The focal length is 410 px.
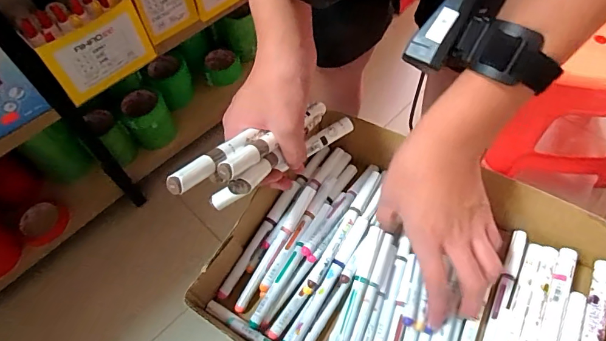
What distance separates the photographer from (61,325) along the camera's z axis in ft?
2.596

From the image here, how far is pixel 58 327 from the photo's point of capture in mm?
790

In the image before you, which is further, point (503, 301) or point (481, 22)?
point (503, 301)

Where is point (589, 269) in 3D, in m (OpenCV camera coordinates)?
(0.260, 0.090, 0.384)

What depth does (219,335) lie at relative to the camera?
31.04 inches

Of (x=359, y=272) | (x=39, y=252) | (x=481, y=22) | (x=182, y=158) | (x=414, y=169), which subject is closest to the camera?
(x=481, y=22)

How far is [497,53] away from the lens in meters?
0.270

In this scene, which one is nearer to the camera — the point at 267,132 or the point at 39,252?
the point at 267,132

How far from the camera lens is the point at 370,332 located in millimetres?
367

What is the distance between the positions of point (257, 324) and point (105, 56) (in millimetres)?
468

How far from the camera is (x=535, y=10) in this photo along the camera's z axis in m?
0.260

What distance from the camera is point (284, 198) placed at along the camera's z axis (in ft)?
1.403

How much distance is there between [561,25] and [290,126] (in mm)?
190

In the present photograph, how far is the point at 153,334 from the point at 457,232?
0.668 m

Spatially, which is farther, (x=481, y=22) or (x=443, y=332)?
(x=443, y=332)

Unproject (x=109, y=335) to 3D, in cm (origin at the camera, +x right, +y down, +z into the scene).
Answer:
(-38.2, 32.4, 80.4)

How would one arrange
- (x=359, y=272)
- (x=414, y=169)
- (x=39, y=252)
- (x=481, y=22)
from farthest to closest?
1. (x=39, y=252)
2. (x=359, y=272)
3. (x=414, y=169)
4. (x=481, y=22)

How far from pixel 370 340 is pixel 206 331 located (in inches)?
20.36

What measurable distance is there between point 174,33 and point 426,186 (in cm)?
56.5

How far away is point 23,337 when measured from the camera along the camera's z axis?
76.7 centimetres

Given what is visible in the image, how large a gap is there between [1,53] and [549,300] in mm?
702

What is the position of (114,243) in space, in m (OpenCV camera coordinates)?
(-0.398, 0.154, 0.856)

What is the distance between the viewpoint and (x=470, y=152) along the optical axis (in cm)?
31.3
